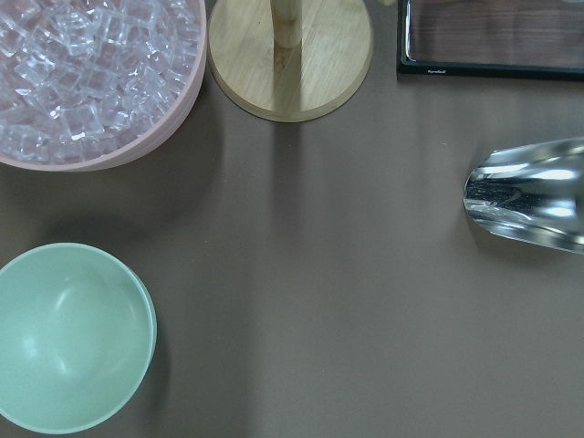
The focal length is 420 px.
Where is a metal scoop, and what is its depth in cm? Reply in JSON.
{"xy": [529, 196], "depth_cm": 34.8}
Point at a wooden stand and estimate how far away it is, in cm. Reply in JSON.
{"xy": [290, 56], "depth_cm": 37.6}
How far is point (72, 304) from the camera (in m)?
0.365
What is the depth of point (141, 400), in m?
0.359
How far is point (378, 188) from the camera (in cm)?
37.4
